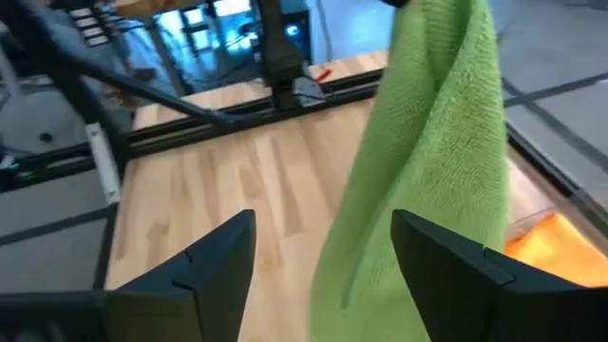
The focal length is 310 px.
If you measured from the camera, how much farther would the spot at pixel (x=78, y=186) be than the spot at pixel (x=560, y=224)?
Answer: 24.1 centimetres
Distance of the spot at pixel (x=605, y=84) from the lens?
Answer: 194.4 centimetres
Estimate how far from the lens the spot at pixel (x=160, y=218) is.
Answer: 54.8 centimetres
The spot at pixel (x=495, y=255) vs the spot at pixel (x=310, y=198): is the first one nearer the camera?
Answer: yes
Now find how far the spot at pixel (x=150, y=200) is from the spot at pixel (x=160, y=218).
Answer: 5.0 centimetres
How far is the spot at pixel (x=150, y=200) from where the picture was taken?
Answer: 57.5 centimetres
